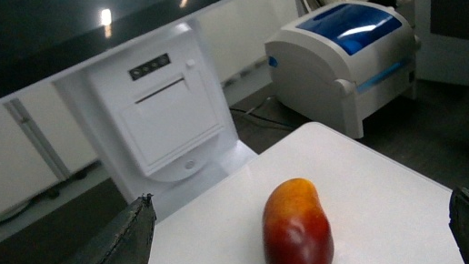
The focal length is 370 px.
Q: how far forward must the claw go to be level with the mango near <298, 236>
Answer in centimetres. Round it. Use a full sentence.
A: Ignoring sideways offset, the mango near <298, 236> is ahead of the fingertips along the gripper's pointing direction by 14 centimetres.
